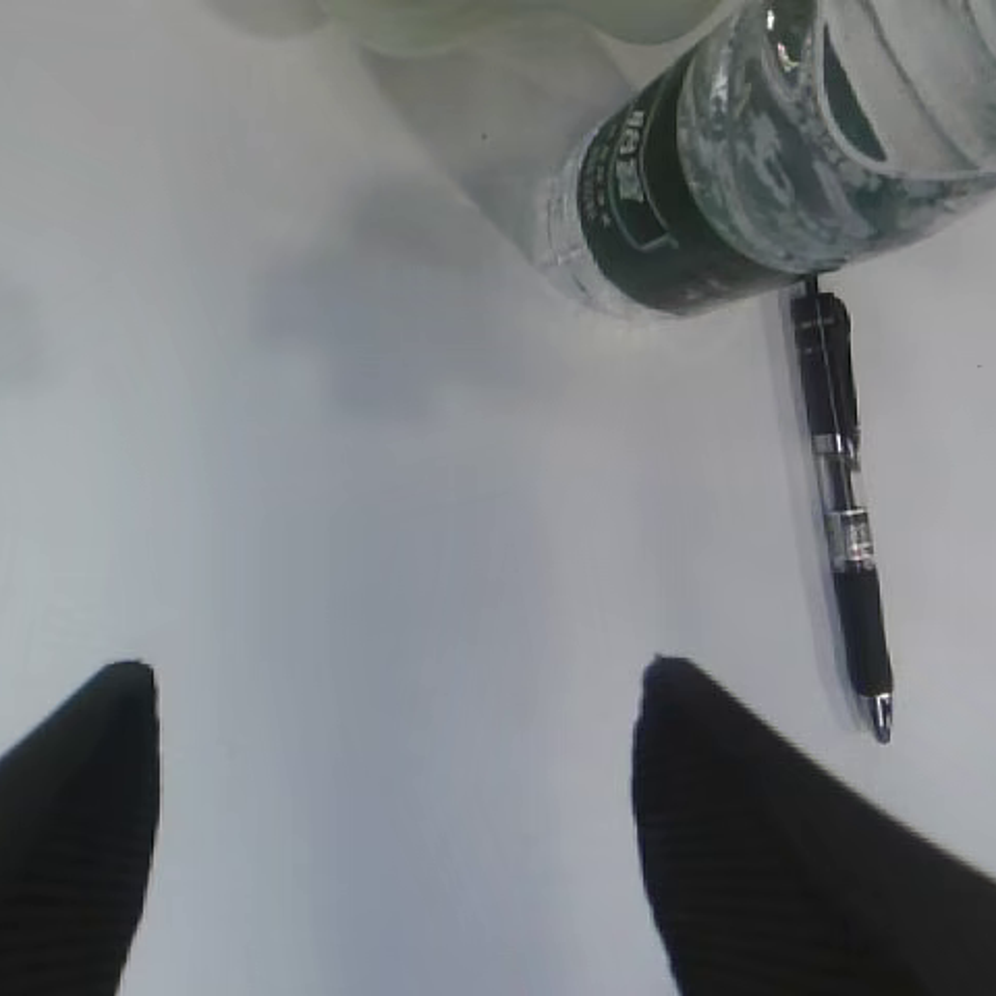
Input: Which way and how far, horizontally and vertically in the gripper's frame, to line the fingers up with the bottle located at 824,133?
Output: Right by 7.7 centimeters, then up by 6.2 centimeters.
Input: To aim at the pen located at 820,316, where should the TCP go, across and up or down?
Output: Right by 12.8 centimeters, then up by 0.4 centimeters.
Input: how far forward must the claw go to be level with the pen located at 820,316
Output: 20.3 centimeters.
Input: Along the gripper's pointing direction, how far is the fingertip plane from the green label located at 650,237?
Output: 14.5 centimeters.
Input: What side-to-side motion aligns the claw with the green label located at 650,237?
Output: Right by 6.1 centimeters.
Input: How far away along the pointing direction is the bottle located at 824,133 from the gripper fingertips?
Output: 9.2 centimeters.
